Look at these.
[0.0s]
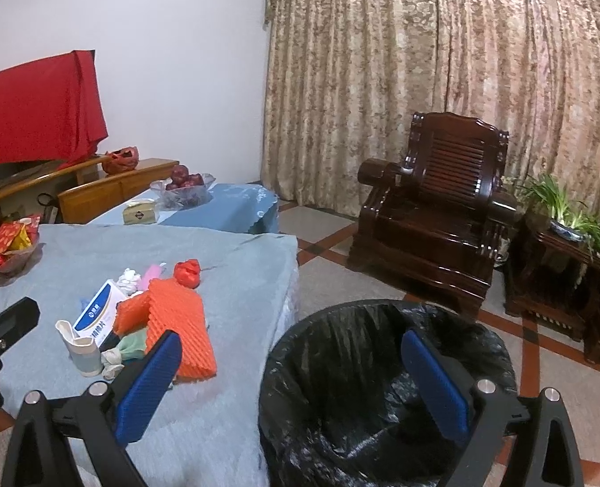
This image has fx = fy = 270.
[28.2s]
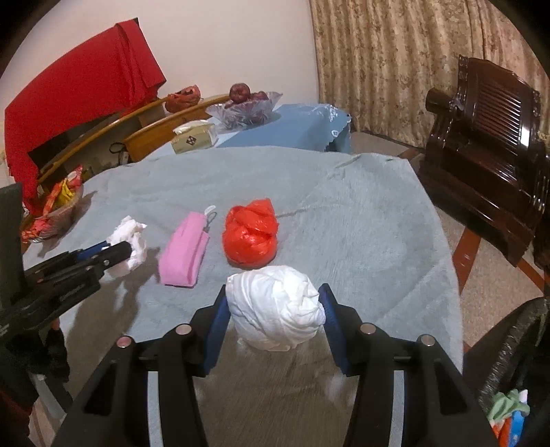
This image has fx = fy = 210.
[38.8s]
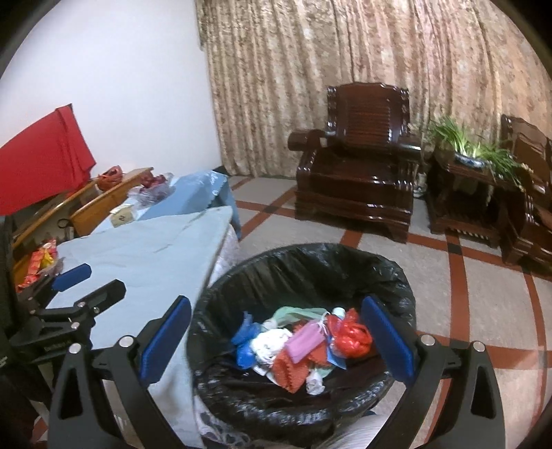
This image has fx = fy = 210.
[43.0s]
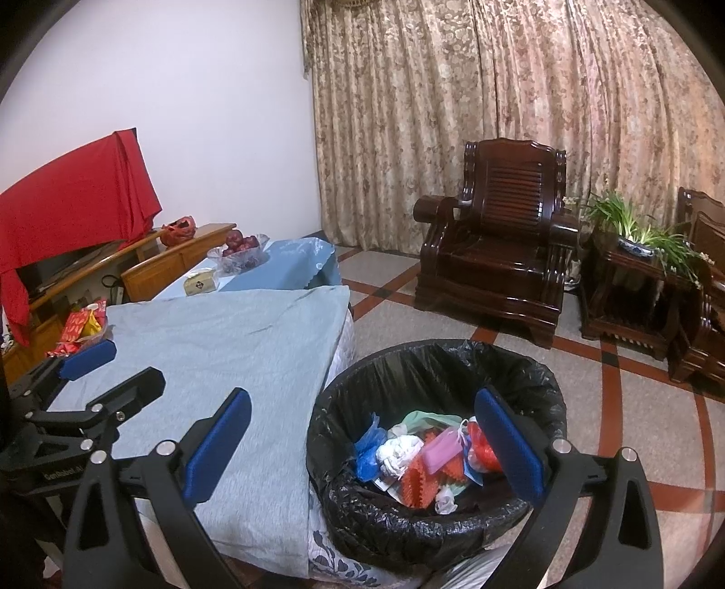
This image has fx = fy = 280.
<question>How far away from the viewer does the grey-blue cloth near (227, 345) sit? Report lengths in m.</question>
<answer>0.56</answer>
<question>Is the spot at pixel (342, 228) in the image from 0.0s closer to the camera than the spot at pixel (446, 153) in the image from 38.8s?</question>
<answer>no</answer>
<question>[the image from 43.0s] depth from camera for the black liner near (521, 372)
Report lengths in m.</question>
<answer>0.36</answer>
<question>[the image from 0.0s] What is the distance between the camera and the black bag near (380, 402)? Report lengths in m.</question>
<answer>0.40</answer>
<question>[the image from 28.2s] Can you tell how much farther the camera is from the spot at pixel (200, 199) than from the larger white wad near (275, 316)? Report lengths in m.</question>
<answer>0.23</answer>
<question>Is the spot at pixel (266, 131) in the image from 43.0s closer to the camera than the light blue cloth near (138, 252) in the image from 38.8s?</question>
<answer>no</answer>
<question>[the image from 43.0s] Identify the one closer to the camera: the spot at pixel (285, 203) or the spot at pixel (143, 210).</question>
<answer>spot at pixel (143, 210)</answer>
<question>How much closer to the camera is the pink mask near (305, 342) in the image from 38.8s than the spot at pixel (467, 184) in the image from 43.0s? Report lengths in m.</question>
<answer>1.32</answer>
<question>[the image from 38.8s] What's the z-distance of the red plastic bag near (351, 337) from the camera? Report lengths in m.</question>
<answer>0.28</answer>
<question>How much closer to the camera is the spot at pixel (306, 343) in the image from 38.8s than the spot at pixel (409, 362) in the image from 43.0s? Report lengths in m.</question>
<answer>0.16</answer>
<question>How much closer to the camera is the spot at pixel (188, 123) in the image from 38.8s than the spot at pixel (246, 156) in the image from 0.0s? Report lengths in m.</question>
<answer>0.53</answer>
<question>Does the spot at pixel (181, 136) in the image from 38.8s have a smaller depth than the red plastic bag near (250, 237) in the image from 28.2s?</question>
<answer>no</answer>
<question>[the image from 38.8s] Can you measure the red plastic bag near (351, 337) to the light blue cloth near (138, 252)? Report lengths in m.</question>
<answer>0.60</answer>
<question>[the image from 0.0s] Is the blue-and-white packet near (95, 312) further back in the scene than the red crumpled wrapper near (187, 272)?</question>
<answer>no</answer>
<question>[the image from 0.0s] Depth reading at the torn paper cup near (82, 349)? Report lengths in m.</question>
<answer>0.25</answer>
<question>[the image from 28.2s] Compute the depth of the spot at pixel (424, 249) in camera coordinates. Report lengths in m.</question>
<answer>0.16</answer>
